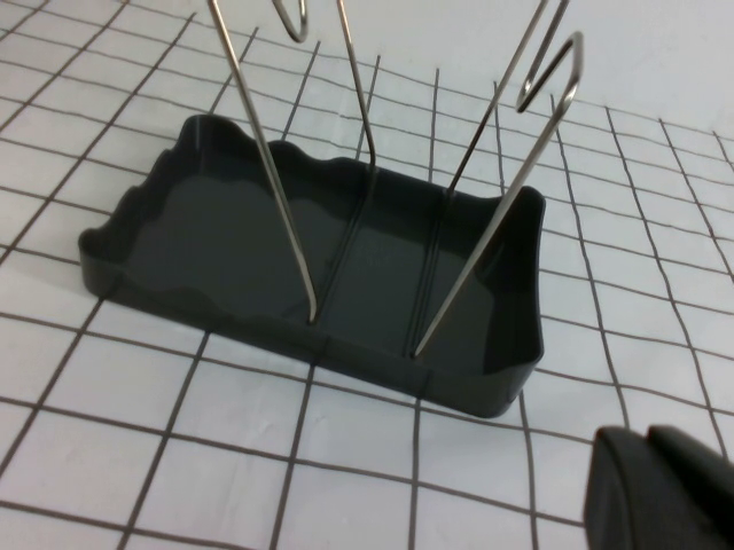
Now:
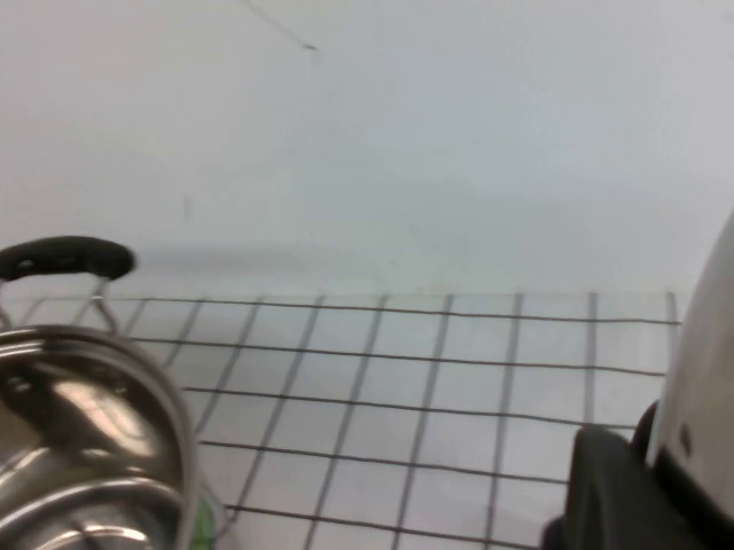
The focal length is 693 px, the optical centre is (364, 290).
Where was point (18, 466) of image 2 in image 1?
out of view
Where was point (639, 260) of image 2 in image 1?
out of view
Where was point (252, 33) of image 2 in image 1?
out of view
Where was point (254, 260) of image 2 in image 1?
out of view
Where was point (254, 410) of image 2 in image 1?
out of view
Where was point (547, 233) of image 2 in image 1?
out of view
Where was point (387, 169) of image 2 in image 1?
out of view
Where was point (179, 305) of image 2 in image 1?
out of view
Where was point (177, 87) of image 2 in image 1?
out of view
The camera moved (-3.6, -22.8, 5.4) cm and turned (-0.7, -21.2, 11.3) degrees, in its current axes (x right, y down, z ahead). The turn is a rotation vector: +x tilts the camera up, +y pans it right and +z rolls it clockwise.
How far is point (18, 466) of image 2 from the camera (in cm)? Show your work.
In image 1: out of view, so can't triangulate
Depth by eye ~ 37.3 cm
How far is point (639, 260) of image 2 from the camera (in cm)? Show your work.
In image 1: out of view, so can't triangulate
Depth by eye ~ 43.6 cm
